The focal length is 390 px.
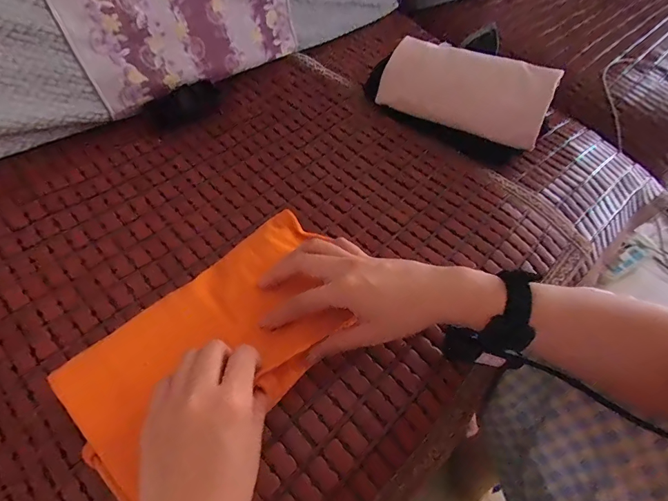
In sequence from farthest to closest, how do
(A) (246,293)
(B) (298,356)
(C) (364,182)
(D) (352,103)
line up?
(D) (352,103) → (C) (364,182) → (A) (246,293) → (B) (298,356)

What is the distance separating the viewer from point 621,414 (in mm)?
327

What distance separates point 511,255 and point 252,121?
41.4 cm

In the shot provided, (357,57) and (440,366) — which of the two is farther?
(357,57)

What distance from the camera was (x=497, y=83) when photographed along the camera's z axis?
53.2 cm

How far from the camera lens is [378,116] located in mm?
602

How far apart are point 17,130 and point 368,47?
58.8 centimetres

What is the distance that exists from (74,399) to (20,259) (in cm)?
20.4

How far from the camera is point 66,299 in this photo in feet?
1.32

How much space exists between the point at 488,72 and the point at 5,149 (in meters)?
0.63

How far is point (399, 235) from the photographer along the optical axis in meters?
0.47

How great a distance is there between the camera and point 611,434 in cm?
33.3

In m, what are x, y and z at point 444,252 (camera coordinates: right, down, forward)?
(0.131, 0.002, 0.457)

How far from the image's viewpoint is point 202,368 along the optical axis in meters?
0.27

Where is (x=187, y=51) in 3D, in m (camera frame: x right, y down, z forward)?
(-0.212, -0.289, 0.576)

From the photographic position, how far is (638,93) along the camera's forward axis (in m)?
0.80

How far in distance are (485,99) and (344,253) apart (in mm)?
360

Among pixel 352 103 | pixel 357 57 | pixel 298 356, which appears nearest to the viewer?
pixel 298 356

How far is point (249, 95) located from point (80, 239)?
330mm

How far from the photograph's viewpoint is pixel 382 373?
14.75 inches

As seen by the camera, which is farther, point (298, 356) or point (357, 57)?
point (357, 57)

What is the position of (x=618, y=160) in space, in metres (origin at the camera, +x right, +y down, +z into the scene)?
(0.486, -0.154, 0.646)

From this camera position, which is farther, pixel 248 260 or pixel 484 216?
pixel 484 216
